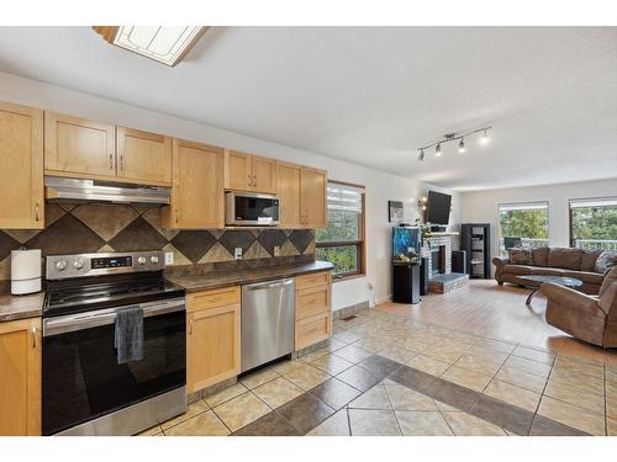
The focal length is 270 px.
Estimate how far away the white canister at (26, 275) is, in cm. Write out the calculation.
Opposite edges: (25, 249), (25, 295)
Physical span ≈ 30.1 cm
Apparent span = 295 - 249 = 46 px
Depth = focal length × physical span / apparent span = 270 × 30.1 / 46 = 176.7 cm
